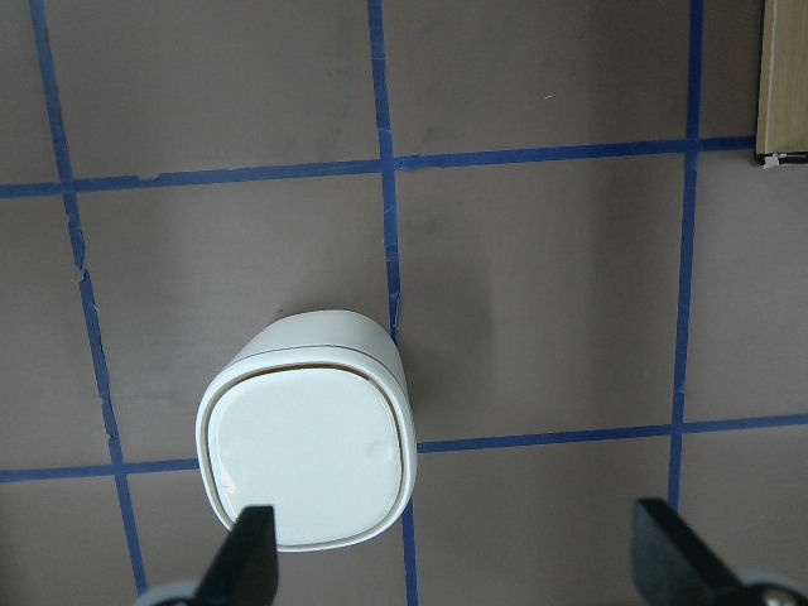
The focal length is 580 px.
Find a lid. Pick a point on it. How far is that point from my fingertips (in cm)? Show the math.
Where the fingertips would meet: at (451, 518), depth ≈ 16.0 cm
Lid: at (301, 438), depth ≈ 34.1 cm
Ahead = object depth − fingertip depth = 34.1 − 16.0 = 18.1 cm
Right of the fingertips ≈ -7.5 cm
Down from the fingertips ≈ 2.2 cm
Total distance = √(ahead² + right² + down²) = √(18.1² + (-7.5)² + 2.2²) = 19.7 cm
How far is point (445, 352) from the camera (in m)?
0.479
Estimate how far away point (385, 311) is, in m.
0.469
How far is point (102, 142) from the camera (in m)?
0.430
